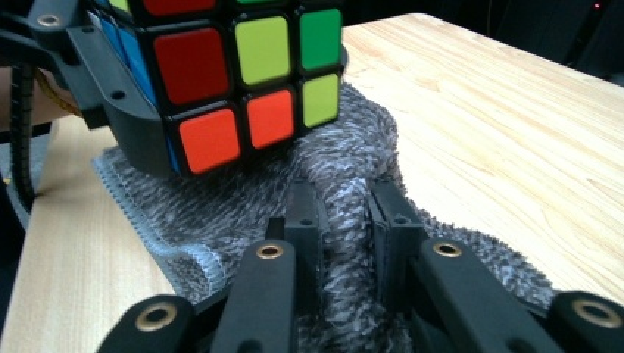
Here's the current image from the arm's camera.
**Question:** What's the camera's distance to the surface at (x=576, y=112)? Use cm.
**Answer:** 33.1 cm.

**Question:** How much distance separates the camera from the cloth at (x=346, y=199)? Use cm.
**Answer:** 8.9 cm.

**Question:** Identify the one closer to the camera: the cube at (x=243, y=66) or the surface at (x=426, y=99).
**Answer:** The cube at (x=243, y=66).

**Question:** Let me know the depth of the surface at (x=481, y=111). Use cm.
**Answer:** 34.0 cm.

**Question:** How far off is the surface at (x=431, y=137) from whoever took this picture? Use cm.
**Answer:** 30.9 cm.

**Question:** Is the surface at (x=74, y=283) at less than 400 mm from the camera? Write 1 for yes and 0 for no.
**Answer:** 1

